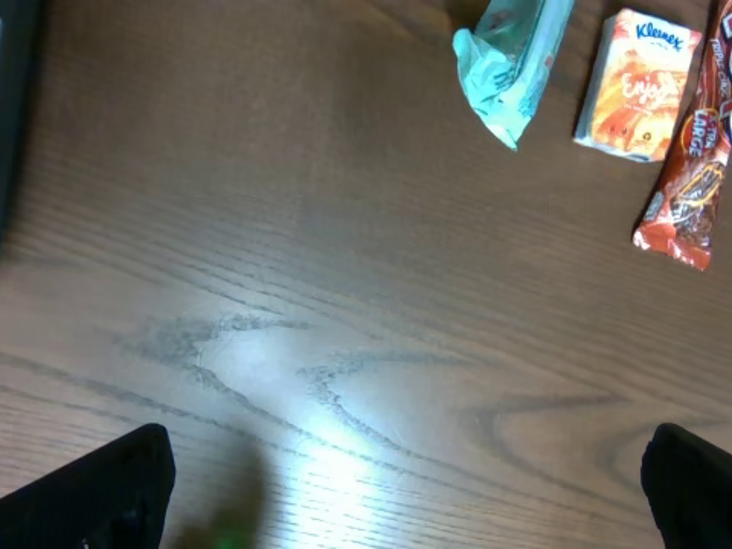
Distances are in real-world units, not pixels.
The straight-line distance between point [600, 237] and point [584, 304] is 1.8 inches.
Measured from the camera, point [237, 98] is 11.4 inches away.
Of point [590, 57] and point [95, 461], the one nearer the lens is point [95, 461].
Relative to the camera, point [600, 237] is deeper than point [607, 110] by 1.6 inches.
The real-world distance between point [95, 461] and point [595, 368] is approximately 12.6 inches.
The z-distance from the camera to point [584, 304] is 12.6 inches.
